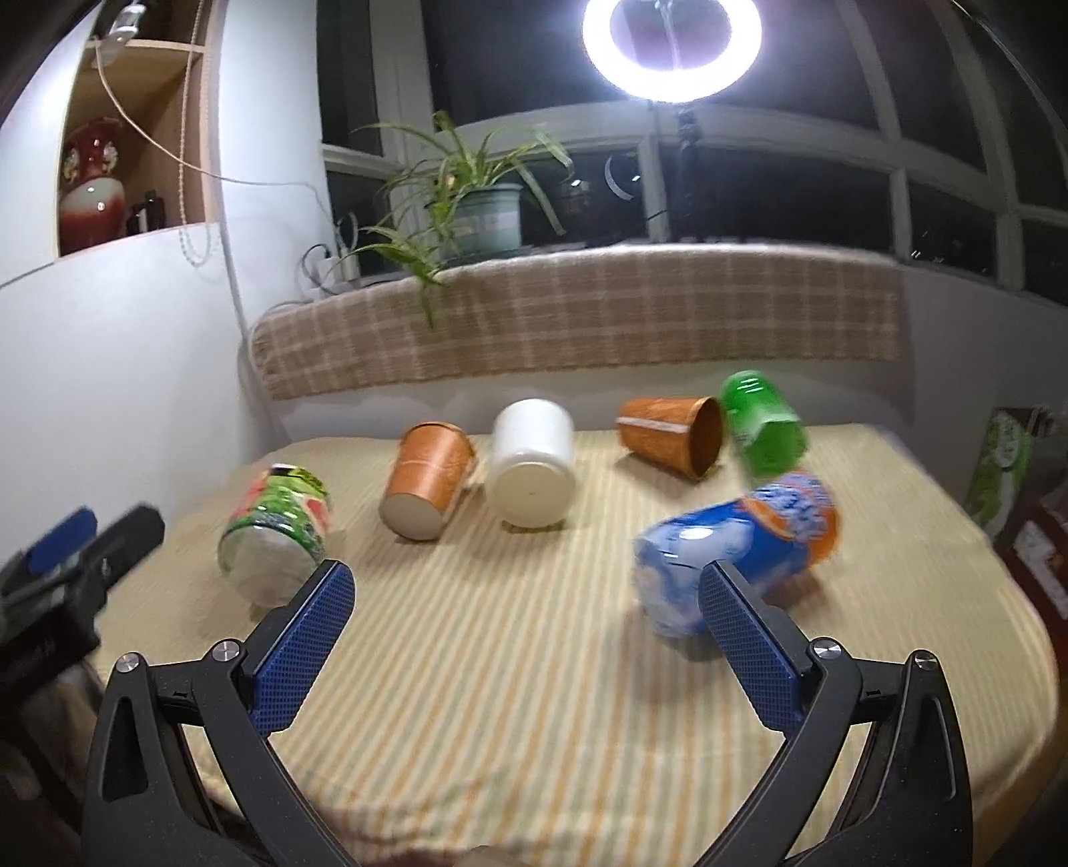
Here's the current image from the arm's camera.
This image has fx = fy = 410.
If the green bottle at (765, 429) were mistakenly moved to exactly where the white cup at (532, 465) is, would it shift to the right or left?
left

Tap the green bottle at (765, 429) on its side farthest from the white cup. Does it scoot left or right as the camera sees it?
left

